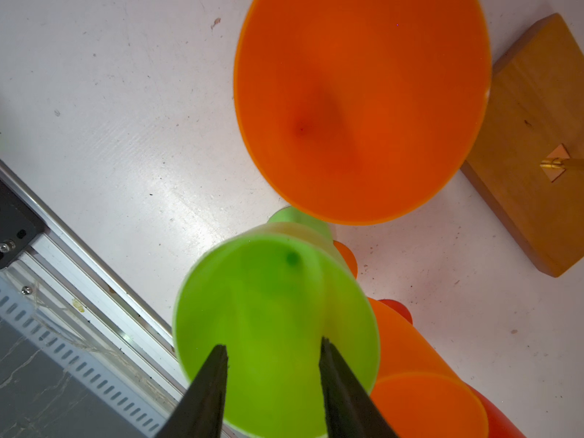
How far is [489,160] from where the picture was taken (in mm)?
258

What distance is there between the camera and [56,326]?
0.850 ft

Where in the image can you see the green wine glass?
(258, 288)

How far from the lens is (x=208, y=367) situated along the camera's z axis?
0.257ft

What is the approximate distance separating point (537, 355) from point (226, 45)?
513 millimetres

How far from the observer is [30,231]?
22.5 cm

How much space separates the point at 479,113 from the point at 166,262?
0.275m

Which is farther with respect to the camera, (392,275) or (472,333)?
(472,333)

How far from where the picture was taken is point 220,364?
0.080 m

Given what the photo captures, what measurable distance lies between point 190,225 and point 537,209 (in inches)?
14.37

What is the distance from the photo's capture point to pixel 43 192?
0.225 metres

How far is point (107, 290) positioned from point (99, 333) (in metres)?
0.051

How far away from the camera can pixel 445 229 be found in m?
0.289

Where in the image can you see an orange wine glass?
(361, 109)

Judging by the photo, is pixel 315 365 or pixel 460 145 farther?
pixel 315 365

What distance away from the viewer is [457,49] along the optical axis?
8.7cm

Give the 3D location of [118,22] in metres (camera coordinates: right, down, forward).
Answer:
(-0.151, -0.160, 0.201)

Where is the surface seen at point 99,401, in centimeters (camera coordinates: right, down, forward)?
(-24.4, 21.6, 29.0)

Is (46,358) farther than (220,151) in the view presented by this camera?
Yes
